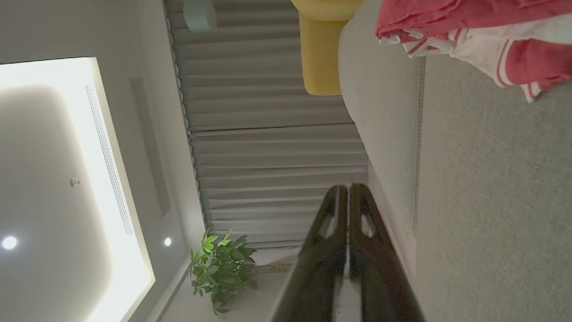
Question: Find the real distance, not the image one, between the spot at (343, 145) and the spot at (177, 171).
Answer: Roughly 1.92m in a straight line.

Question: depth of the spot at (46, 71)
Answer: It's about 2.50m away.

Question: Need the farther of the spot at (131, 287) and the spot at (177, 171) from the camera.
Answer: The spot at (177, 171) is the more distant one.

